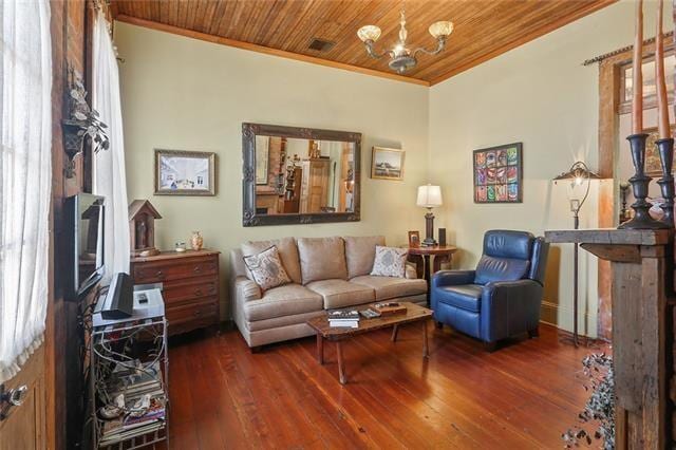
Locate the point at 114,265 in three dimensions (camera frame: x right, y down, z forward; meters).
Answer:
(-1.69, 0.31, 2.58)

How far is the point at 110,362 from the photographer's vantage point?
7.60 feet

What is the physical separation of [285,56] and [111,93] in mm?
2129

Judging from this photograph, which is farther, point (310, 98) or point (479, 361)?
point (310, 98)

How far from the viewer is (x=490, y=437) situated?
1938mm

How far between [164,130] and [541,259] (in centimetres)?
407

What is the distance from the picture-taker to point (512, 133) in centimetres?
405

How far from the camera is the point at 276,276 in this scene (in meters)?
3.60

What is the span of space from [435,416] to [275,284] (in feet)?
6.55

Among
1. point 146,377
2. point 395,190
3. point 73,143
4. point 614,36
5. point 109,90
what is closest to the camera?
point 73,143

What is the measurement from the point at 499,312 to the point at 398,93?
3.38m

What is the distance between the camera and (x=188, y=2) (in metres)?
3.14

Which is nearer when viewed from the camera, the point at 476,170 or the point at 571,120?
the point at 571,120

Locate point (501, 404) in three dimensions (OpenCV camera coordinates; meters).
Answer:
(1.09, 1.19, 2.27)

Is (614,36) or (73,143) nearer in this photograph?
(73,143)

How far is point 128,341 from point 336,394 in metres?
1.87

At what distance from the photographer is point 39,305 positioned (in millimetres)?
1188

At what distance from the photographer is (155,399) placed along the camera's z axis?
195cm

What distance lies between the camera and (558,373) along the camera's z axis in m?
2.67

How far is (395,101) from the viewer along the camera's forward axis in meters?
4.97

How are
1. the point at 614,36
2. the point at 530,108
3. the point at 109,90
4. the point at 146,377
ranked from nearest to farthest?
the point at 146,377 → the point at 109,90 → the point at 614,36 → the point at 530,108

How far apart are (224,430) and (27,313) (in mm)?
1381

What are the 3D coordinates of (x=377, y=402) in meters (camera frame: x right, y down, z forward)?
(0.27, 1.20, 2.29)
